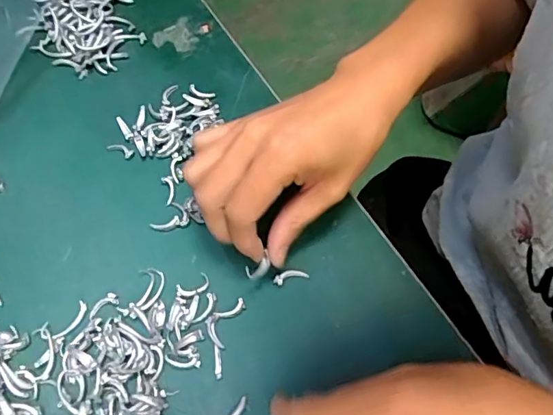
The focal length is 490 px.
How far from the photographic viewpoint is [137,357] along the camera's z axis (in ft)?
0.896

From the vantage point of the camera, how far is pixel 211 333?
0.282 metres

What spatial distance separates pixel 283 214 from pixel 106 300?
0.389ft

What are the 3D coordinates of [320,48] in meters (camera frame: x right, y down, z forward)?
(0.104, -0.382, 1.213)

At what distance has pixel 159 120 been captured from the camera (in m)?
0.347

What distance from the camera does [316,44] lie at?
125.5 cm

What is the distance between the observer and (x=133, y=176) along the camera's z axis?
33.2 cm

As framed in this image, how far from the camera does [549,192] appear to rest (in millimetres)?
232

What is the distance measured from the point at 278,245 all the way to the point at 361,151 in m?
0.069

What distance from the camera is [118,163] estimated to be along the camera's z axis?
33.8cm

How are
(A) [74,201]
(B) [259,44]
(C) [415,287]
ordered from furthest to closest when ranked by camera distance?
1. (B) [259,44]
2. (A) [74,201]
3. (C) [415,287]

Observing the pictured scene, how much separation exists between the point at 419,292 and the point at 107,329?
18.4 cm

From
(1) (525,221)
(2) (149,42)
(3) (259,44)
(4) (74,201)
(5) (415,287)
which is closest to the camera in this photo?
(1) (525,221)

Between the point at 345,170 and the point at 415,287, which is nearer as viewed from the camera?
the point at 345,170

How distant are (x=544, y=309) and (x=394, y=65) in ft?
0.518

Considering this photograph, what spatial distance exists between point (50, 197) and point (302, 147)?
187 millimetres

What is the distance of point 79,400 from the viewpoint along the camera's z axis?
0.264 meters

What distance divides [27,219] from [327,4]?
1.204m

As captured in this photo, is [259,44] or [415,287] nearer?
[415,287]

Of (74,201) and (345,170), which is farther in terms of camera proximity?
(74,201)

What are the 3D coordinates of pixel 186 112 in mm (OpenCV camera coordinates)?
(-65, -67, 349)

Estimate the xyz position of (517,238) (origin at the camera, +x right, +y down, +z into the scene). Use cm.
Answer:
(12.8, 1.7, 26.9)

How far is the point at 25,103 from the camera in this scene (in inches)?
14.19
